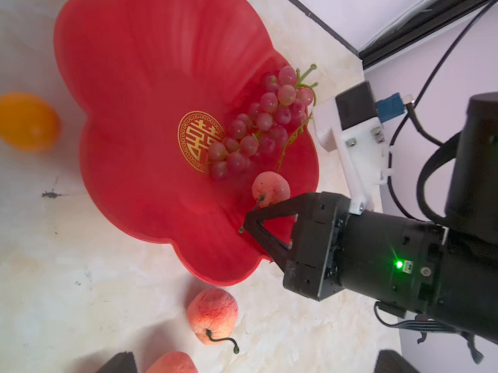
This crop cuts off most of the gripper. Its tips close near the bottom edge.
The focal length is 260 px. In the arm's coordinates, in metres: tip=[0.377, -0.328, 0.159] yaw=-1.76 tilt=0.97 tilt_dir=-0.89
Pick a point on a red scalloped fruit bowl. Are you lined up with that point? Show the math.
Red scalloped fruit bowl: at (159, 57)
Spot straight below the gripper: (118, 324)
Offset right in the picture ~ 0.006 m
Offset up in the picture ~ 0.209 m
Picture right, in the arm's axes = (cos(yaw), sin(yaw)) = (cos(-1.76), sin(-1.76)) = (-0.188, -0.982)
Picture up, in the arm's axes = (-sin(yaw), cos(yaw)) = (0.982, -0.188)
Move = offset right * picture right + offset up * picture up = 0.006 * (-0.188, -0.982) + 0.209 * (0.982, -0.188) = (0.204, -0.045) m
New position = tip + move = (0.377, -0.328) + (0.204, -0.045) = (0.581, -0.373) m
Distance to move = sqrt(0.204**2 + (-0.045)**2) = 0.209 m
Lined up (within 0.02 m)? 0.209 >= 0.02, so no
